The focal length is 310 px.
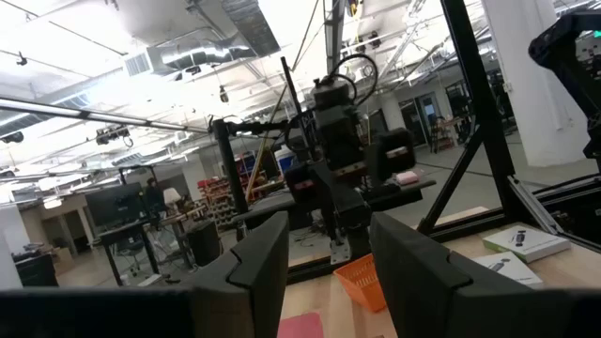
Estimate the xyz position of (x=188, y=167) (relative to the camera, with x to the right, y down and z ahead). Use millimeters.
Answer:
(-1671, -61, 4419)

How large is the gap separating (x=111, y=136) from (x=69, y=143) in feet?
1.80

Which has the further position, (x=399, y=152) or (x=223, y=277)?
(x=399, y=152)

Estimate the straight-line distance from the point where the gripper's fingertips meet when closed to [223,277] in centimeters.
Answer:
5.5

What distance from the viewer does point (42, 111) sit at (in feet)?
10.87

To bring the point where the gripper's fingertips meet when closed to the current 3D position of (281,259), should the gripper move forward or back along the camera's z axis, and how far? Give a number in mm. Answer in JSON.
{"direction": "back", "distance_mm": 26}

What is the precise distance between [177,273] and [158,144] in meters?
2.02

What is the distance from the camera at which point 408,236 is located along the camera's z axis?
83 millimetres

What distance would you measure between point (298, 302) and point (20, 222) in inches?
200.88

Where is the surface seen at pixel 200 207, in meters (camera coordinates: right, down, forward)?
(-1.370, 0.483, 4.055)

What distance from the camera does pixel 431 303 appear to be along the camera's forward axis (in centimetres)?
6.6

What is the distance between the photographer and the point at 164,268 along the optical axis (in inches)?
142.87

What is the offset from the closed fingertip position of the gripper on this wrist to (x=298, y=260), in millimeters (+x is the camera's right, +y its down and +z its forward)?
(-23, 211, 679)

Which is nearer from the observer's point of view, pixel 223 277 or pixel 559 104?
pixel 223 277

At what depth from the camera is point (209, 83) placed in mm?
4399

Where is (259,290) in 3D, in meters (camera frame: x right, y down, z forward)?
(-0.009, 0.025, 0.063)

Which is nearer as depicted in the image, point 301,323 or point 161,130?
point 301,323

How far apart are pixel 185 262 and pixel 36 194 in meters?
2.49

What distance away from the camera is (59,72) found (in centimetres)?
315.8

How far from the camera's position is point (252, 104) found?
4.60 meters

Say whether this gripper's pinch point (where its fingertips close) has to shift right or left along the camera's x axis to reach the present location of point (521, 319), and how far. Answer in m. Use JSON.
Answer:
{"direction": "right", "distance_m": 0.021}

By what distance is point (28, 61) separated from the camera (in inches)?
113.19

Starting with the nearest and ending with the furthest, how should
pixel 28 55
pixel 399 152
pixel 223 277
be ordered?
1. pixel 223 277
2. pixel 399 152
3. pixel 28 55

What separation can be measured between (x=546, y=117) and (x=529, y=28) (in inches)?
36.34

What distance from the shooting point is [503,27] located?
3148mm

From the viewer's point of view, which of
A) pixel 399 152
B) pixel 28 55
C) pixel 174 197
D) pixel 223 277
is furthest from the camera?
pixel 174 197

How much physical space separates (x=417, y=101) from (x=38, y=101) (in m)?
4.79
